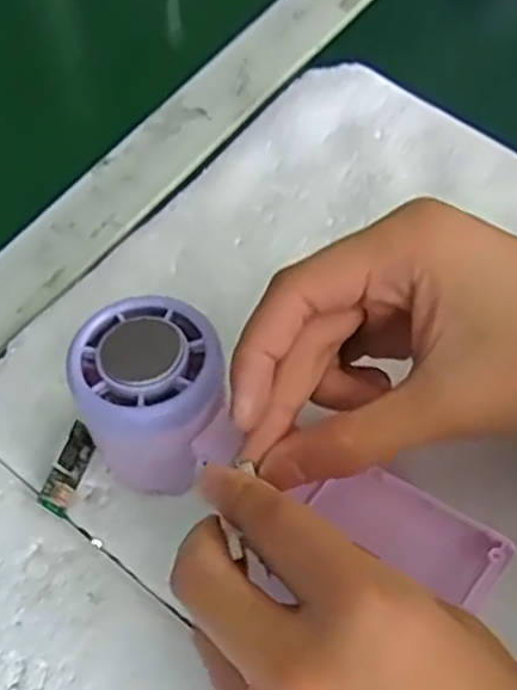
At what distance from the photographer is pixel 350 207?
39.5 cm

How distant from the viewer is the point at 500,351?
243mm

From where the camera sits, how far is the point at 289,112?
0.42 m

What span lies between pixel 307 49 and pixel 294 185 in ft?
0.36

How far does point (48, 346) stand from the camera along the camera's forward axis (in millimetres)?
348

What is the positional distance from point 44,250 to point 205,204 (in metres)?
0.08

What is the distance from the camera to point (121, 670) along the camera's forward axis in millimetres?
272

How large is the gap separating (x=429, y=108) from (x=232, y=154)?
3.89 inches

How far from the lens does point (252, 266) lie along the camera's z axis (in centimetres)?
37.1

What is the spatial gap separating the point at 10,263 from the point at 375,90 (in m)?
0.20

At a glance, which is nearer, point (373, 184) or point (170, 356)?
point (170, 356)

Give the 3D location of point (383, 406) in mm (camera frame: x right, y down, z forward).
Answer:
(38, 20, 249)

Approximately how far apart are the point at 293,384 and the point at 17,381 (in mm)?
140

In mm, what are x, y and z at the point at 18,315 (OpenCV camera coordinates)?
(-113, -13, 368)

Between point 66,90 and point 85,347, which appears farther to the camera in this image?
point 66,90

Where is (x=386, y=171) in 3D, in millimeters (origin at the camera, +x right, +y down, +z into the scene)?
(60, -80, 405)

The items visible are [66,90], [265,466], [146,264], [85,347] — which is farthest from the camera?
[66,90]

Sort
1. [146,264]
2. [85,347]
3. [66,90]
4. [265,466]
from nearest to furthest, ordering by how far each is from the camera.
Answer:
[265,466], [85,347], [146,264], [66,90]

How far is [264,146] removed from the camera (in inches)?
16.36

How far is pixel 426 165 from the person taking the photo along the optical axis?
1.316 feet

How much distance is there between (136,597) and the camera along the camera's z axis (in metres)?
0.29

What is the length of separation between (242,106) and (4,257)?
0.15 metres

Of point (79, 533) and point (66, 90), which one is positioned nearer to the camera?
point (79, 533)
